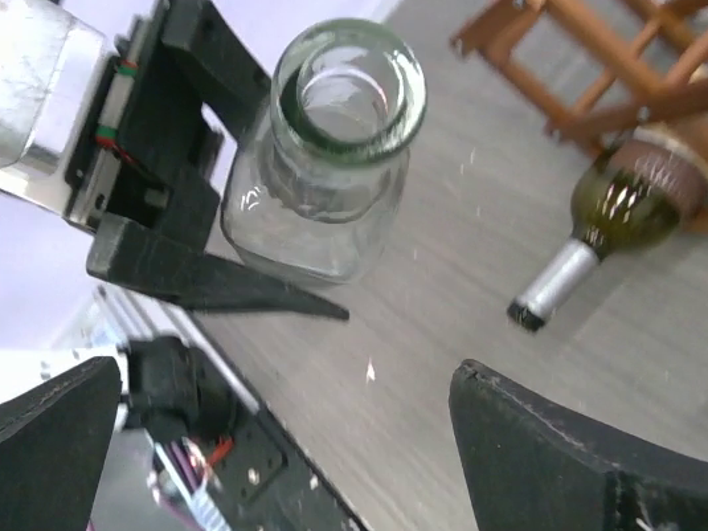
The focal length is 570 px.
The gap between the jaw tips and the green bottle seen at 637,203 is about 13.6 inches.
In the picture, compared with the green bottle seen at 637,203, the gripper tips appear lower.
